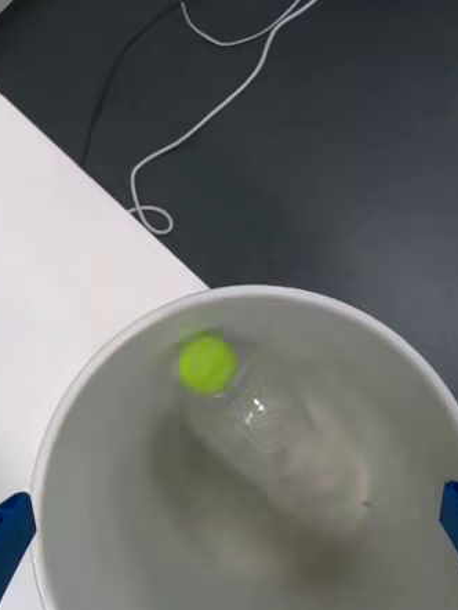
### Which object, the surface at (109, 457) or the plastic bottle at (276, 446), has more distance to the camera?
Probably the plastic bottle at (276, 446).

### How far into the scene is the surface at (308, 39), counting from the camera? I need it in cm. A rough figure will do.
Looks like 145 centimetres.

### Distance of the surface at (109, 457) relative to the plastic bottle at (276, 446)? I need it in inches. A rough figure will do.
Around 7 inches.

